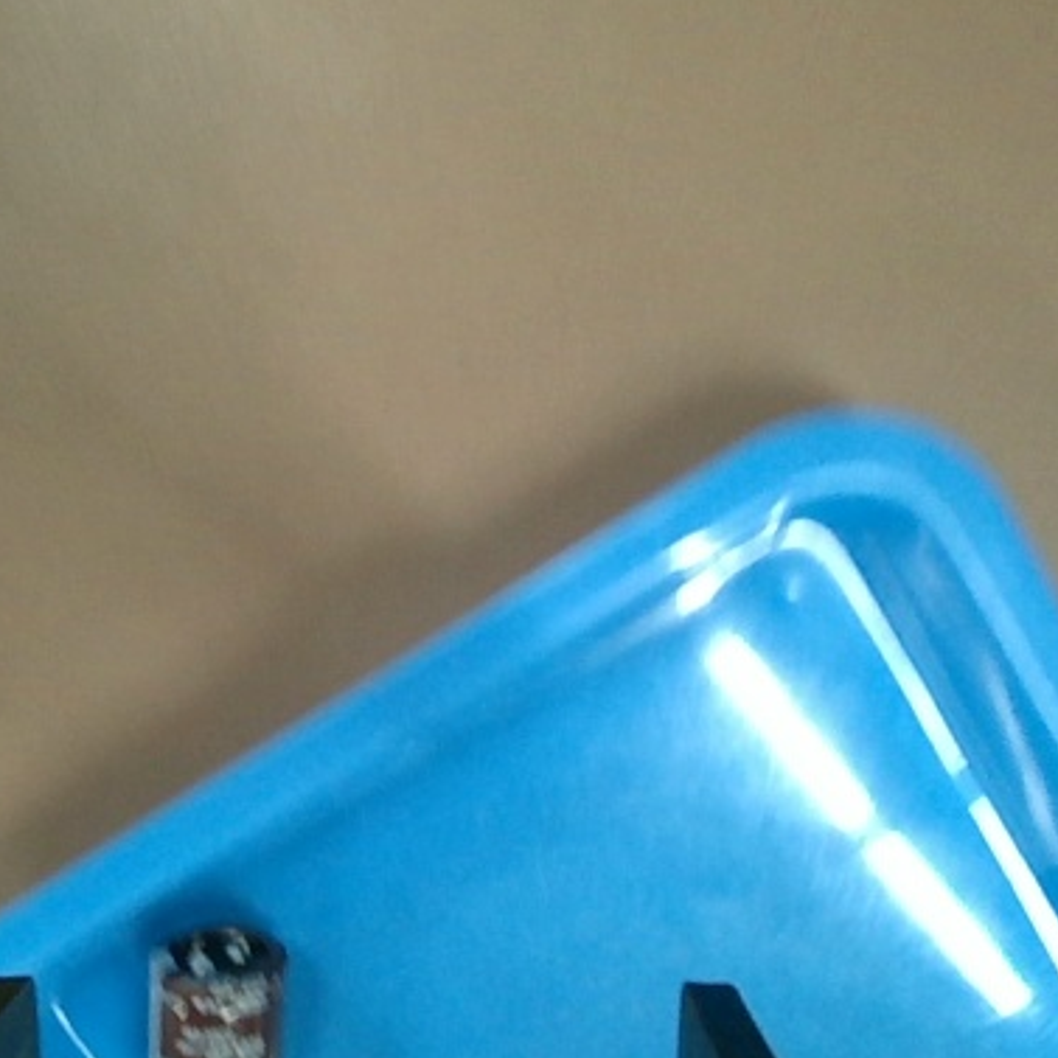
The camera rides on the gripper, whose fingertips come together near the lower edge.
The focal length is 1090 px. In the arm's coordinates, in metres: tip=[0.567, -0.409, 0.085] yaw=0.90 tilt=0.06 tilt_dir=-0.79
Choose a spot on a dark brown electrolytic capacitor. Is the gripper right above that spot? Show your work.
Dark brown electrolytic capacitor: pixel (217, 1048)
Where the gripper would land: (385, 843)
Offset right in the picture ≈ -0.035 m
Offset up in the picture ≈ -0.036 m
Picture right, in the arm's axes = (cos(yaw), sin(yaw)) = (cos(0.90), sin(0.90)) = (0.622, 0.783)
Picture up, in the arm's axes = (-sin(yaw), cos(yaw)) = (-0.783, 0.622)
Move = offset right · picture right + offset up · picture up = -0.035 · (0.622, 0.783) + (-0.036) · (-0.783, 0.622) = (0.006, -0.050) m
Goal = tip + move = (0.567, -0.409) + (0.006, -0.050) = (0.573, -0.459) m
Length of the move = √(0.006² + (-0.050)²) = 0.050 m
Lined up (within 0.02 m)? 0.050 ≥ 0.02, so no
